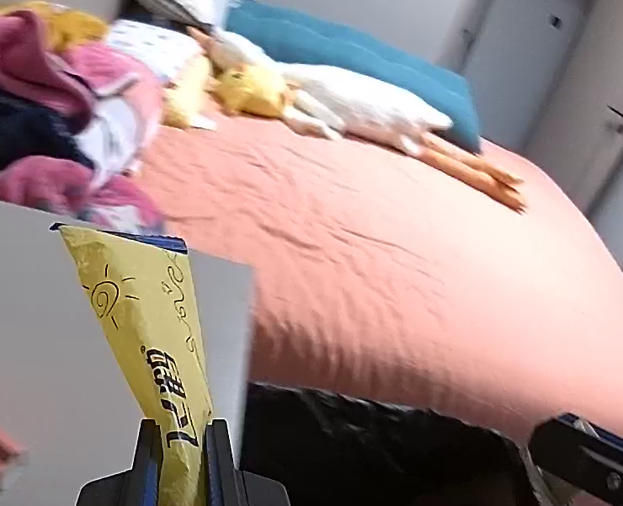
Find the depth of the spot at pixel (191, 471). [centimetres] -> 9.5 centimetres
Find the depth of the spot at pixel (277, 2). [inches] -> 101.6 inches
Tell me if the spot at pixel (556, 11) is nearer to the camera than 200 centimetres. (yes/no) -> No
